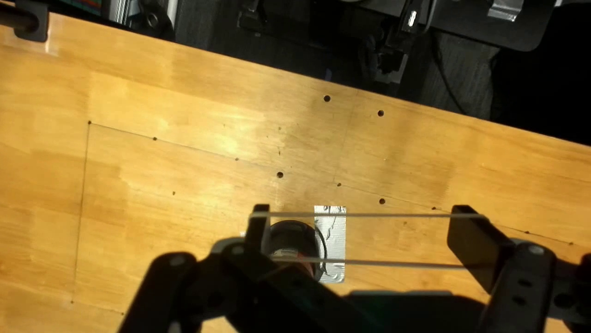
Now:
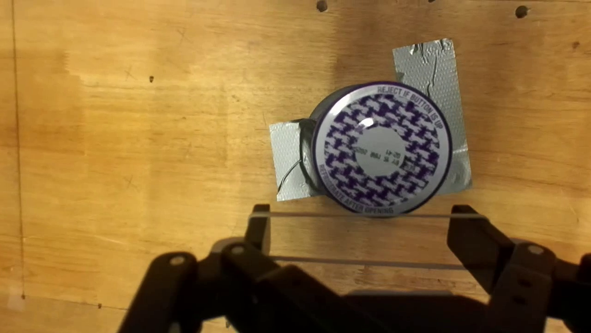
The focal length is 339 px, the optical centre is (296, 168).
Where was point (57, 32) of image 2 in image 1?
[116, 154]
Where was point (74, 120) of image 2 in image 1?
[120, 206]
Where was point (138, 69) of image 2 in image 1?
[166, 186]
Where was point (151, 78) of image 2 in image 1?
[173, 193]
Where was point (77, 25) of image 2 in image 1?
[130, 153]
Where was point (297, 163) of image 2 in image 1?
hidden
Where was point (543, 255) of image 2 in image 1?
on the gripper
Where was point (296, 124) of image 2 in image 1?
hidden
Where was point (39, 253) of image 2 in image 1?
[86, 279]
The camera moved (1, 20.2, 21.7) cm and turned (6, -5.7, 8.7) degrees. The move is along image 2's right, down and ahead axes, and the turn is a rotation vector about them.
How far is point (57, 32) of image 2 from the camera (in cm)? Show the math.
Same point in image 1: (116, 154)
Lens distortion: small
Without the rotation = (116, 154) rotated by (-6, 5.7, -8.7) degrees = (159, 213)
Shift in y = 213 - 32 = 181 px
Pixels from centre = 213 - 168 = 45 px
Depth = (focal length · move down - pixels from centre · move ahead) / shift = (339 · 20.2 - 45 · 21.7) / 181 = (6847.8 - 976.5) / 181 = 5871.3 / 181 = 32.4 cm
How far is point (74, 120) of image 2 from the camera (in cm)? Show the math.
Same point in image 1: (120, 206)
Lens distortion: small
Without the rotation = (120, 206) rotated by (-6, 5.7, -8.7) degrees = (168, 263)
Shift in y = 263 - 120 = 143 px
Pixels from centre = 263 - 168 = 95 px
Depth = (focal length · move down - pixels from centre · move ahead) / shift = (339 · 20.2 - 95 · 21.7) / 143 = (6847.8 - 2061.5) / 143 = 4786.3 / 143 = 33.5 cm
